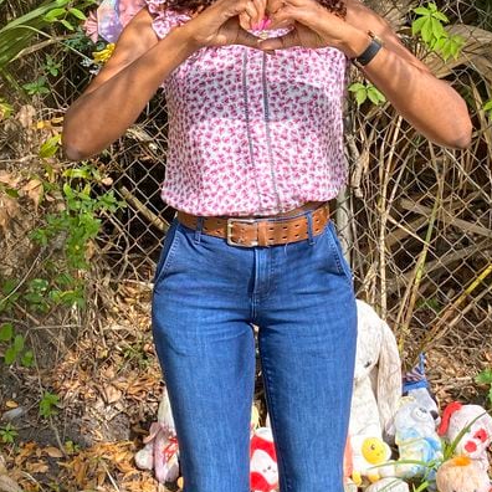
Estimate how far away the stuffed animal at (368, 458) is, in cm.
291.8
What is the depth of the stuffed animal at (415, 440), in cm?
297.7
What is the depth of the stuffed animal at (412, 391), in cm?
320.7
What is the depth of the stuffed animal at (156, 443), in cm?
306.6
